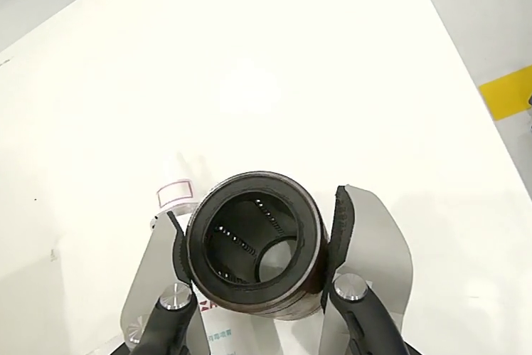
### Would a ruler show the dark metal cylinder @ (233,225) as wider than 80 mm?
no

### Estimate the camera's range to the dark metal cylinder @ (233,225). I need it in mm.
125 mm

